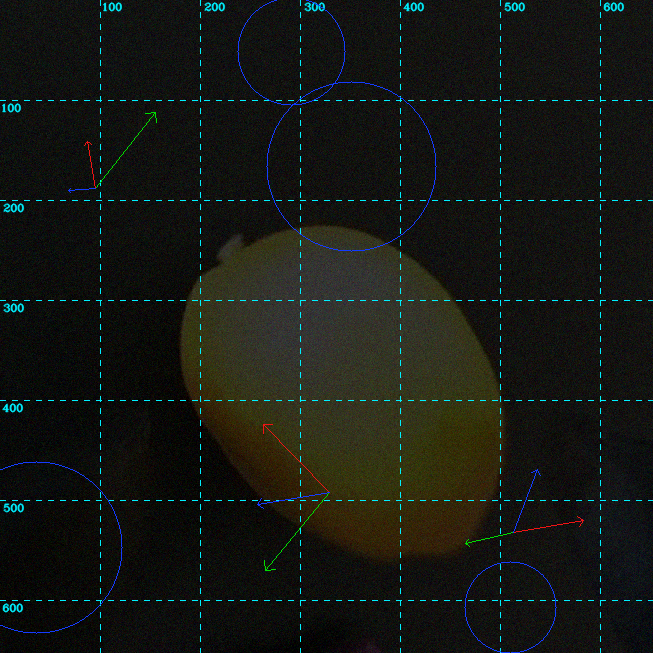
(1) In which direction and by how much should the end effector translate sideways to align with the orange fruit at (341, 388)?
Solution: Measured sideways from the fingers, the position of the orange fruit at (341, 388) is 0.1 inches left.
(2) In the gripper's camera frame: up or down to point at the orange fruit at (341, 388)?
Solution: In the wrist camera image, pointing straight at the orange fruit at (341, 388) requires the gripper to move up.
